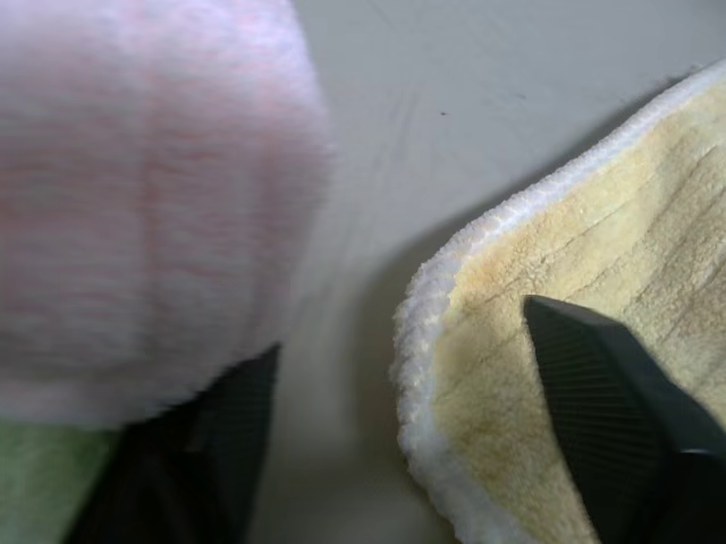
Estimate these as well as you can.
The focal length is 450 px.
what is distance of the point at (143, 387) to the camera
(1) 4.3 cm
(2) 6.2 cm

2

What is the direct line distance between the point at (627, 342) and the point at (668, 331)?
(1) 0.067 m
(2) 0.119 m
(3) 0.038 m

1

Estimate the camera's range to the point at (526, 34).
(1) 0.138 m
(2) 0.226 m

2

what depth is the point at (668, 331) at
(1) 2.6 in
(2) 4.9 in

2

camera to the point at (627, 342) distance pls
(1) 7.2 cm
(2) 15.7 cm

1

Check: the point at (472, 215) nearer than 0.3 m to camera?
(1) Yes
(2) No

1

